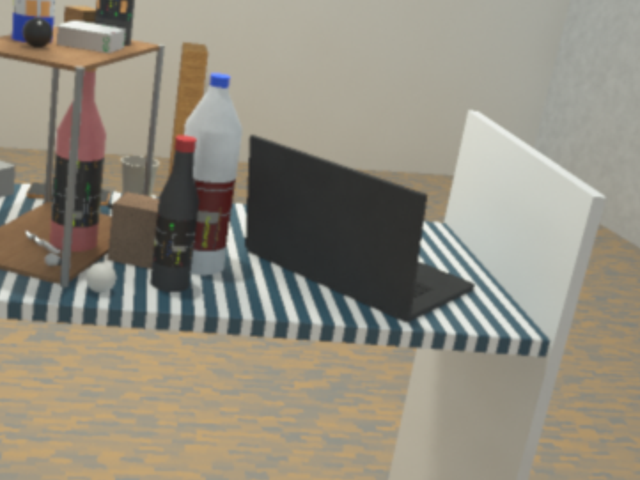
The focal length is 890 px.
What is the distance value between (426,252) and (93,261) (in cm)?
62.8

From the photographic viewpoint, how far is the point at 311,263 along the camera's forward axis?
56.35 inches

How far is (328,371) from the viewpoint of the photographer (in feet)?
9.731

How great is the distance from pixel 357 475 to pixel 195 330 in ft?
4.289

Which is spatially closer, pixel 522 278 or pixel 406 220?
pixel 406 220

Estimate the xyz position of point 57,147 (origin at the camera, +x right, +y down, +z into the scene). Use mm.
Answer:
(-403, -142, 1336)

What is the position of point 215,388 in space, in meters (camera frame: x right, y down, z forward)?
(-0.323, 0.460, 2.735)

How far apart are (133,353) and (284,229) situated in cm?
156.0

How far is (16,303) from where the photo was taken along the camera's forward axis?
120.6 cm

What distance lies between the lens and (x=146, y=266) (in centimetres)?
138.2

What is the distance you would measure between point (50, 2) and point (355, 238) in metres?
0.576

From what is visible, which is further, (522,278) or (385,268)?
(522,278)

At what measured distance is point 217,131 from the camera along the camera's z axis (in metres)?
1.314

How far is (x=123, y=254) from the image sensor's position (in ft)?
4.528

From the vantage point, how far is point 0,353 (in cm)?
271.2

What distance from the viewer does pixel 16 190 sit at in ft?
5.318
